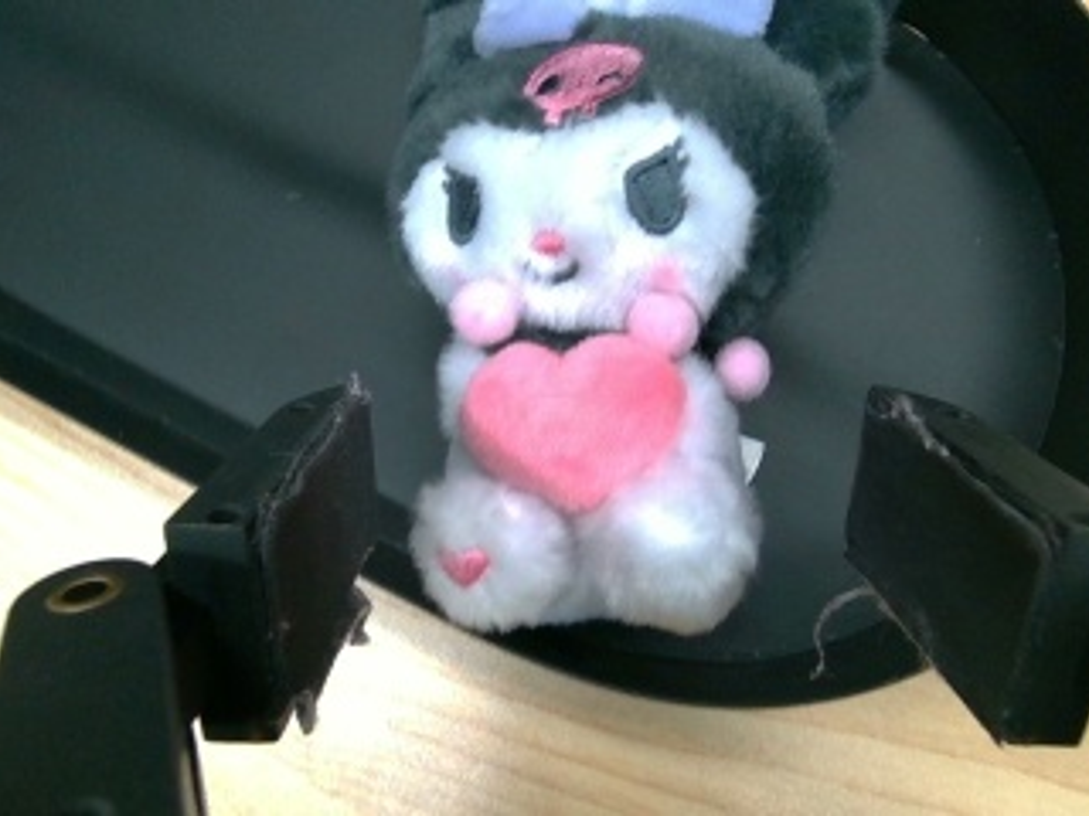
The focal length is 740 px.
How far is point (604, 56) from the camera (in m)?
0.107
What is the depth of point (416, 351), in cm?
15.5
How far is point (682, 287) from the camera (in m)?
0.109
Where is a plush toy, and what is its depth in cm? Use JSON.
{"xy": [610, 178], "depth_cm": 10.7}
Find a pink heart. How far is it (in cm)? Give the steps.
Location: (573, 416)
Opposite edges: (481, 368), (663, 453)
Size in the image = √((663 - 481)² + (453 - 368)²) = 201 px
Real size ≈ 2.8 cm
Distance from the camera = focal length × real size / size in the image = 740 × 2.8 / 201 = 10.3 cm
